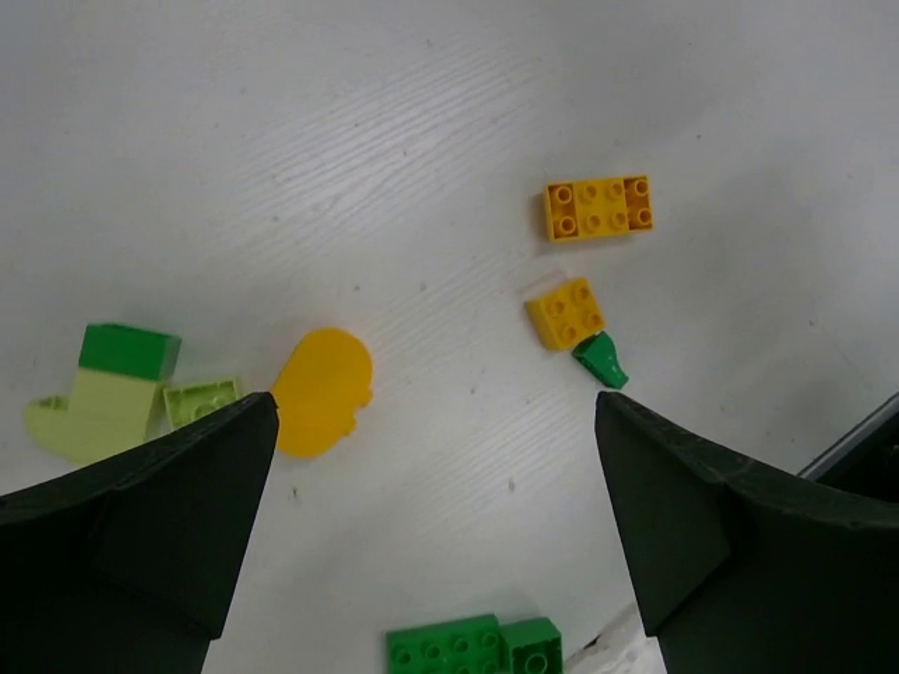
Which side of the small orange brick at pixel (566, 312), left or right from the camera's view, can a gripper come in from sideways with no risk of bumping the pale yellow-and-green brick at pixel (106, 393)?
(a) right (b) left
(a) right

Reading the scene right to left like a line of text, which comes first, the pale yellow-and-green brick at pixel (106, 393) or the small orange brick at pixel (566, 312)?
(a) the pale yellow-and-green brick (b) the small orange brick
(b) the small orange brick

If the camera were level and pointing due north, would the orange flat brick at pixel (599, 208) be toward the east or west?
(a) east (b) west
(a) east

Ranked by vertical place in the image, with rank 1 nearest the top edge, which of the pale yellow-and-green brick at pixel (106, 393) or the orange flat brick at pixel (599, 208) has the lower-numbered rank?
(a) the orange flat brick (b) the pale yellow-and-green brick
(a) the orange flat brick

